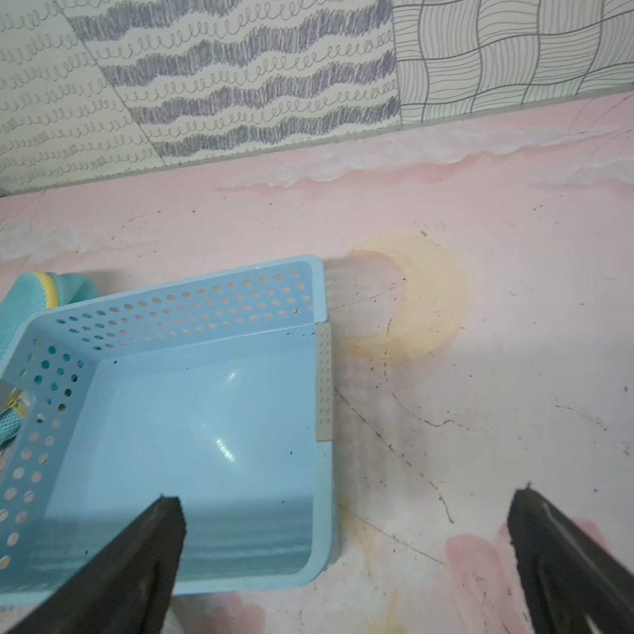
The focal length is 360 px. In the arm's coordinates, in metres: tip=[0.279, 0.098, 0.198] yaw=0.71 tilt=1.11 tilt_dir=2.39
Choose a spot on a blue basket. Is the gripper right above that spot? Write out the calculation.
Blue basket: pixel (169, 417)
Spot straight below the gripper: (400, 560)
Offset right in the picture ≈ -0.212 m
Offset up in the picture ≈ 0.107 m
Picture right, in the arm's axes = (cos(yaw), sin(yaw)) = (cos(0.71), sin(0.71)) = (0.758, 0.652)
Picture up, in the arm's axes = (-sin(yaw), cos(yaw)) = (-0.652, 0.758)
Move = offset right × picture right + offset up × picture up = -0.212 × (0.758, 0.652) + 0.107 × (-0.652, 0.758) = (-0.230, -0.057) m
Target = tip + move = (0.279, 0.098) + (-0.230, -0.057) = (0.049, 0.041) m
Length of the move = √((-0.230)² + (-0.057)²) = 0.237 m
Lined up (within 0.02 m)? 0.237 ≥ 0.02, so no
